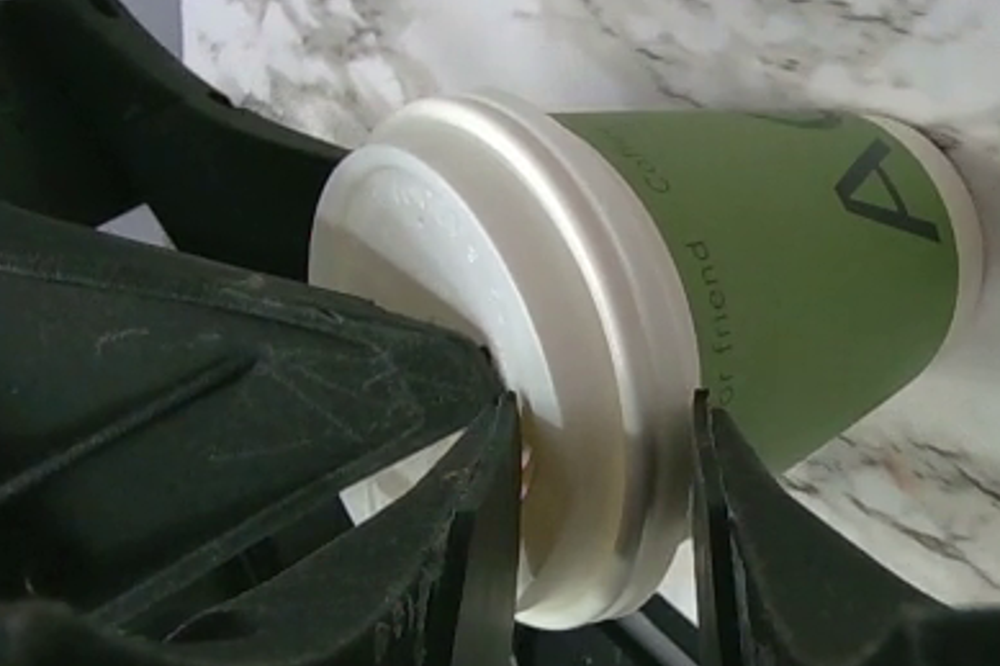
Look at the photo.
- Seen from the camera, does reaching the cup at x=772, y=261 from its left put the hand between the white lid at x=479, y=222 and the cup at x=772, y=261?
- yes
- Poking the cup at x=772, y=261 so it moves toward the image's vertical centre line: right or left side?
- right
